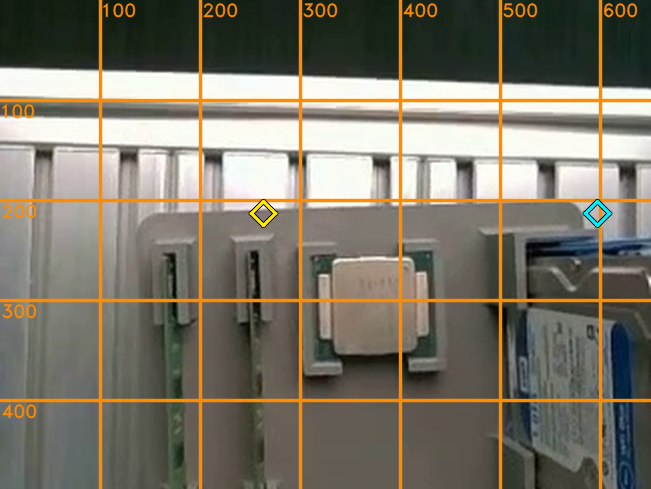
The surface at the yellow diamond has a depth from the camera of 14 inches.
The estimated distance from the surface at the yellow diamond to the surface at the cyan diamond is 6 inches.
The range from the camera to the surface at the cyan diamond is 15 inches.
